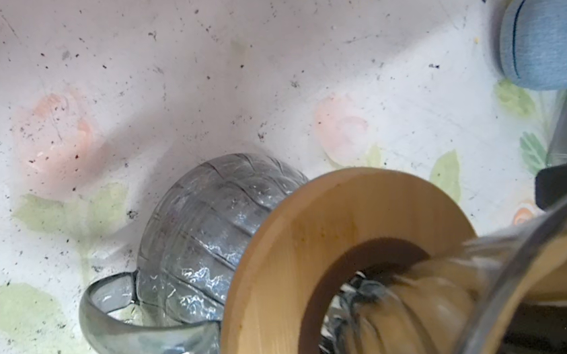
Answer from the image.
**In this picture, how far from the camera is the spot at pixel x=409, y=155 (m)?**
0.311 metres.

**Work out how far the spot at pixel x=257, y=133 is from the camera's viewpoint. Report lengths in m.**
0.253 metres.

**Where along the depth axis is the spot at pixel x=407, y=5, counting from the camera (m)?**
0.300 metres.

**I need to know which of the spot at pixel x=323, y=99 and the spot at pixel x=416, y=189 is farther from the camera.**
The spot at pixel x=323, y=99.

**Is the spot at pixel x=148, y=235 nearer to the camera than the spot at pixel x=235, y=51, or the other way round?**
The spot at pixel x=148, y=235.

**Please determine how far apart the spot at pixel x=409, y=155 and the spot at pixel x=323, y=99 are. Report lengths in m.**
0.072 metres.

